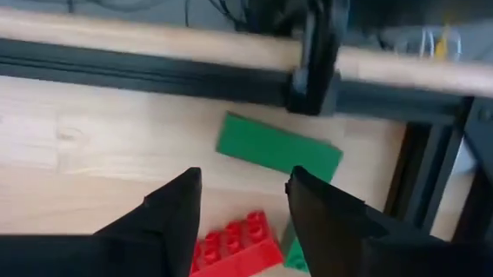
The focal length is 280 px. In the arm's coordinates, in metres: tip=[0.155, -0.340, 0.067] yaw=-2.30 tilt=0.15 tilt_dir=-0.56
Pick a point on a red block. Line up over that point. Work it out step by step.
Red block: at (238, 252)
Going straight down, the gripper lands at: (241, 140)
Error right in the picture ≈ -0.001 m
Error up in the picture ≈ -0.064 m
Picture right, in the arm's axes = (cos(yaw), sin(yaw)) = (cos(-2.30), sin(-2.30)) = (-0.666, -0.746)
Picture up, in the arm's axes = (-sin(yaw), cos(yaw)) = (0.746, -0.666)
Move = error right × picture right + error up × picture up = -0.001 × (-0.666, -0.746) + (-0.064) × (0.746, -0.666) = (-0.047, 0.043) m
New position = tip + move = (0.155, -0.340) + (-0.047, 0.043) = (0.108, -0.297) m
Distance to move = √((-0.047)² + 0.043²) = 0.064 m
Lined up before the move (within 0.02 m)? 0.064 ≥ 0.02, so no
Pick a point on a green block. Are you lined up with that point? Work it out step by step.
Green block: at (267, 146)
Going straight down, the gripper lands at: (241, 140)
Error right in the picture ≈ 0.015 m
Error up in the picture ≈ -0.003 m
Picture right, in the arm's axes = (cos(yaw), sin(yaw)) = (cos(-2.30), sin(-2.30)) = (-0.666, -0.746)
Picture up, in the arm's axes = (-sin(yaw), cos(yaw)) = (0.746, -0.666)
Move = error right × picture right + error up × picture up = 0.015 × (-0.666, -0.746) + (-0.003) × (0.746, -0.666) = (-0.012, -0.009) m
New position = tip + move = (0.155, -0.340) + (-0.012, -0.009) = (0.143, -0.349) m
Distance to move = √((-0.012)² + (-0.009)²) = 0.015 m
Lined up (within 0.02 m)? 0.015 < 0.02, so yes
